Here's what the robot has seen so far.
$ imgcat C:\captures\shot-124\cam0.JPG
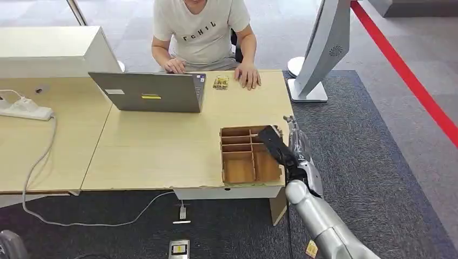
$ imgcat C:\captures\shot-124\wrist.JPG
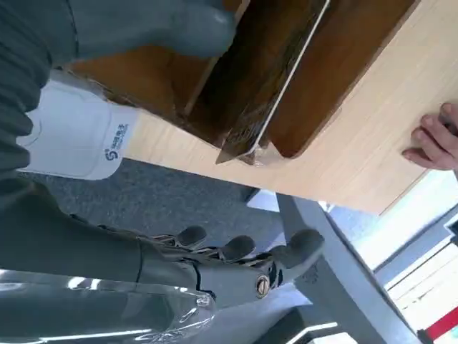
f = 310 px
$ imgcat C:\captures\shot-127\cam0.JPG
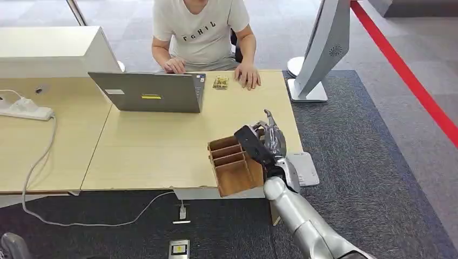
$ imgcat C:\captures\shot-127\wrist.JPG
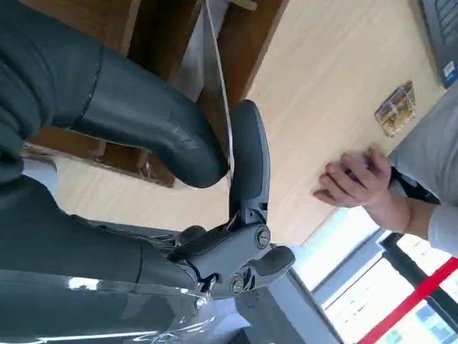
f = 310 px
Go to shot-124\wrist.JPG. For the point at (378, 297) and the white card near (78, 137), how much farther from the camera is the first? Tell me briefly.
About 3.3 ft.
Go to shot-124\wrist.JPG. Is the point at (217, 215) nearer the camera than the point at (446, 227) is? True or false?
true
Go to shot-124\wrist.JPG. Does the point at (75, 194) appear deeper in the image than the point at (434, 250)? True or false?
false
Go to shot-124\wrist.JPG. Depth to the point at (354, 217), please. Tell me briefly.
It's about 7.3 ft away.
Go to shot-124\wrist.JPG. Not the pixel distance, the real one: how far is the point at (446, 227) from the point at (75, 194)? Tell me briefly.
Approximately 10.3 ft.
